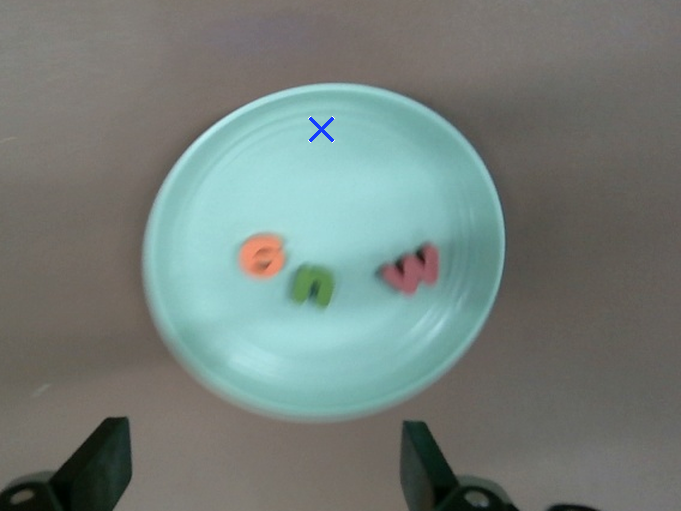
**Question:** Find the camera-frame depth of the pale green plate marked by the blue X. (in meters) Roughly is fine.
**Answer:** 0.24

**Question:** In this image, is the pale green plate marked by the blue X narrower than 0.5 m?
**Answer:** yes

